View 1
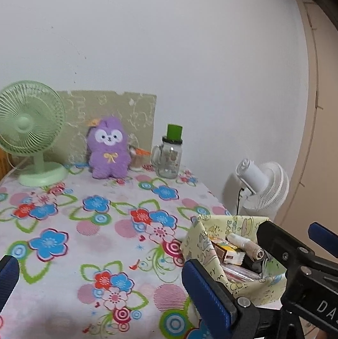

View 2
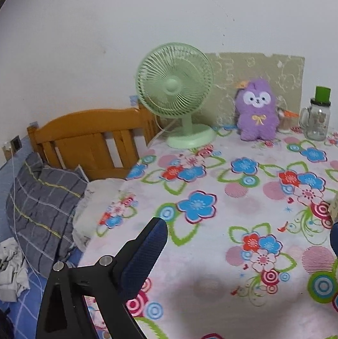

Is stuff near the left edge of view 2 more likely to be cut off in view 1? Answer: yes
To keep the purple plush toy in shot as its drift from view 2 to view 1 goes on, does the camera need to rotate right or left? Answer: left
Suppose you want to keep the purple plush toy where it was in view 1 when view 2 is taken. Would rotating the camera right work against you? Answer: no
